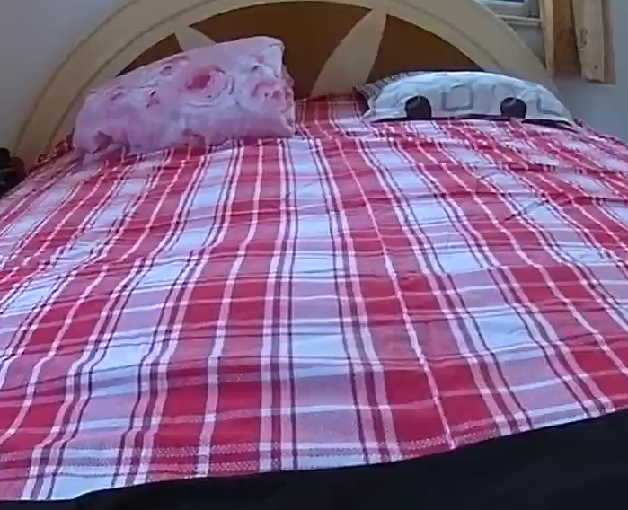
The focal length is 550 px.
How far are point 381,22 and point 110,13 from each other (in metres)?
0.894

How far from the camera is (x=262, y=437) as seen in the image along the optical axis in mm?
357

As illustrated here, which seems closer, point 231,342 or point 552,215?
point 231,342

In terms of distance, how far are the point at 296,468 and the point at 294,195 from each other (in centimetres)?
59.5

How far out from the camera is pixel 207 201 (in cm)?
88.6

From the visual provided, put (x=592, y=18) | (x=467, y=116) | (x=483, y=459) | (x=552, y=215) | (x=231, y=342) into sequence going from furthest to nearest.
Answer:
(x=592, y=18), (x=467, y=116), (x=552, y=215), (x=231, y=342), (x=483, y=459)

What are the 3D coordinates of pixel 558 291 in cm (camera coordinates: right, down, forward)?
(25.2, 2.9, 52.9)

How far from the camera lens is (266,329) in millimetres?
479

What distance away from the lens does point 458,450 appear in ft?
1.051

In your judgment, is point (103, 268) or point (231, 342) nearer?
point (231, 342)

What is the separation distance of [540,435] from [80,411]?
1.116ft

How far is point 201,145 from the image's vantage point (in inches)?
49.52

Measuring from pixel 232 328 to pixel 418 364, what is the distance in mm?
168

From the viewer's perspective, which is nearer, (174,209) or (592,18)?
(174,209)

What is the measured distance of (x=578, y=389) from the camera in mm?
374

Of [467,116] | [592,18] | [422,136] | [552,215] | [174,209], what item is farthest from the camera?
[592,18]

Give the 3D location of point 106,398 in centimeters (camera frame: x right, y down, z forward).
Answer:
(-16.6, 11.0, 40.5)

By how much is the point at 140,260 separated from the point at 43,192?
1.970 feet

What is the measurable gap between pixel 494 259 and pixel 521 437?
1.037 feet

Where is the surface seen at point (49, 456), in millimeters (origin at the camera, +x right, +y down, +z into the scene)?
(-189, 138, 340)

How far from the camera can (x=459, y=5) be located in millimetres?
1690

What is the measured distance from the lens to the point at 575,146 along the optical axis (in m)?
1.195

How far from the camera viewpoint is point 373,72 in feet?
5.817
